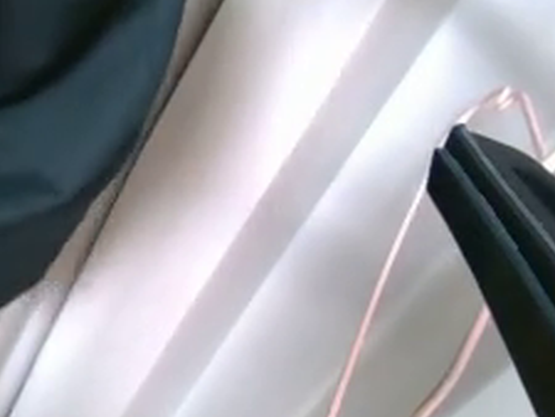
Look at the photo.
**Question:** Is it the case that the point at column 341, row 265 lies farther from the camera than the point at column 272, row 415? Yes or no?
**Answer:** no

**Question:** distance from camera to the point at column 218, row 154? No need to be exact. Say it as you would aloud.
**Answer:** eighty-seven centimetres

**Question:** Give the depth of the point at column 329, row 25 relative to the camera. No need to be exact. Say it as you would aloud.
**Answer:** seventy-six centimetres

